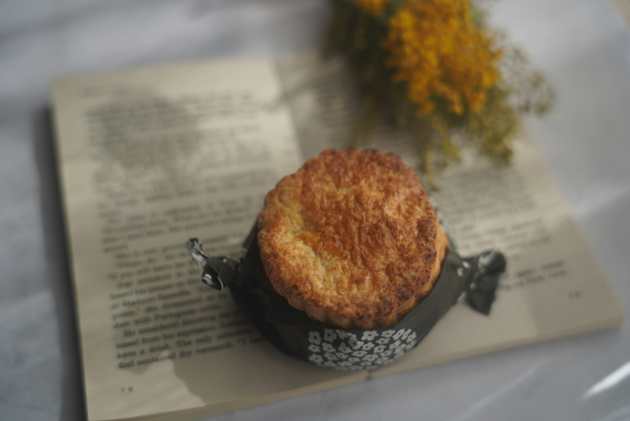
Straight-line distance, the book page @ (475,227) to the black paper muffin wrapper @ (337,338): 4.0 inches.
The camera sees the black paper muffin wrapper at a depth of 6.7 inches.
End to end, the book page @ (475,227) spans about 7.4 inches.
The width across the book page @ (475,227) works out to 5.0 inches.
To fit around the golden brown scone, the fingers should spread 2.5 inches.
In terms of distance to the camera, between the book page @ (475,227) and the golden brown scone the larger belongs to the book page.
